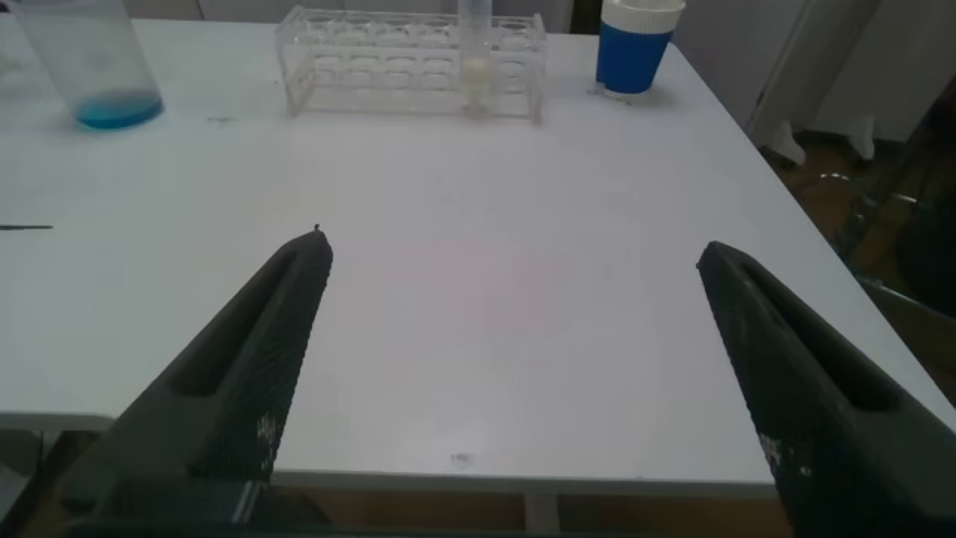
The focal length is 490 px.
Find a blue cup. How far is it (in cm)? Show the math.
Location: (638, 21)
Edge pixels: (599, 44), (664, 50)
Span in pixels = √((664 - 599)² + (50 - 44)²) = 65 px
True span ≈ 6.3 cm
Distance = focal length · true span / span in pixels = 490 · 6.3 / 65 = 47.5 cm
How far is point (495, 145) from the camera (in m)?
0.432
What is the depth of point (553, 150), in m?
0.429
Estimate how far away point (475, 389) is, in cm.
25.6
